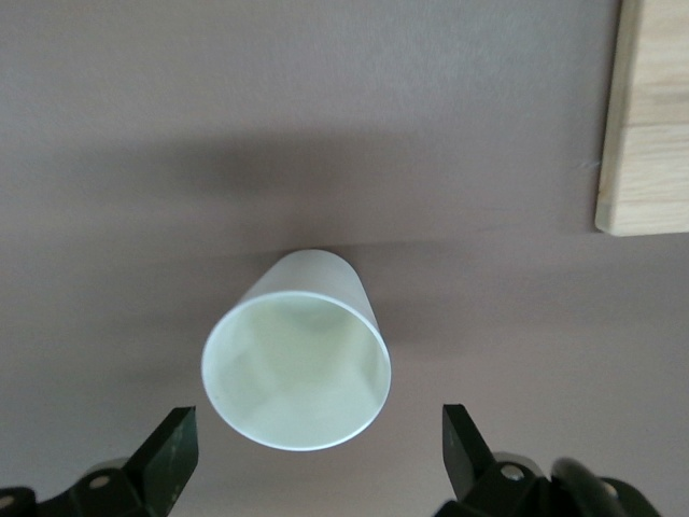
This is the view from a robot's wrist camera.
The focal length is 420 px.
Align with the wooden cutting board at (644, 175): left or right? right
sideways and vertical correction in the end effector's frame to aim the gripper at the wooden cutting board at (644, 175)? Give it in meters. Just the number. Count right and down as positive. (0.157, -0.096)
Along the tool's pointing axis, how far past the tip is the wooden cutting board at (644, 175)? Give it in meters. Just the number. 0.049
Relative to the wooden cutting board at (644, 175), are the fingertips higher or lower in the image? lower
